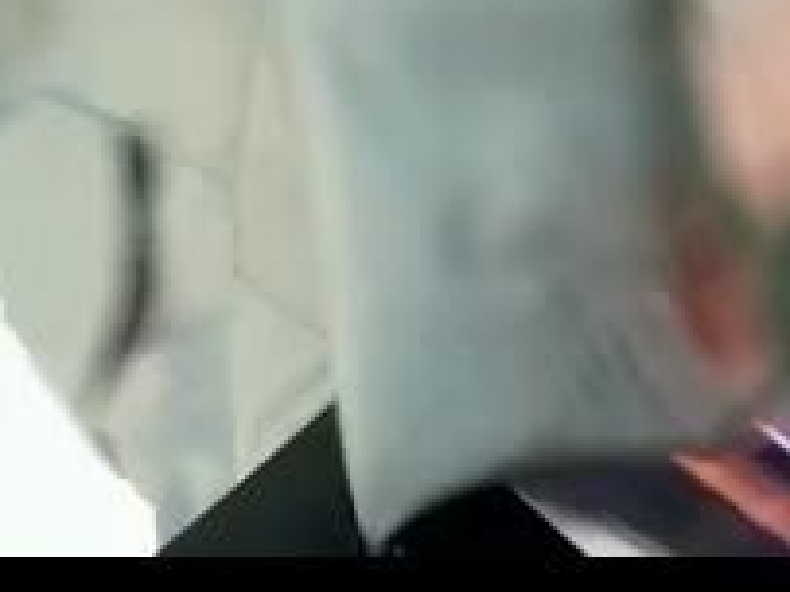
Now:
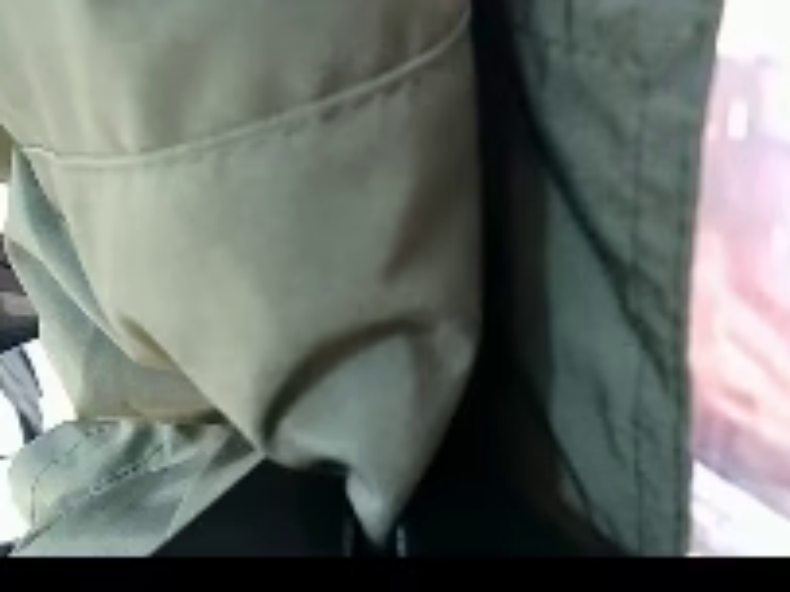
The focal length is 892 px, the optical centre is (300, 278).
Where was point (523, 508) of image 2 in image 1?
on the gripper
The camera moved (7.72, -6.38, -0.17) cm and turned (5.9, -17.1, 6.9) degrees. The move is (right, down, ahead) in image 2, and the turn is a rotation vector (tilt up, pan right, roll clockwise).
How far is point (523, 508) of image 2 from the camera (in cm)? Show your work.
Same point in image 1: it moves with the camera, so can't triangulate
Estimated depth ≈ 11.5 cm
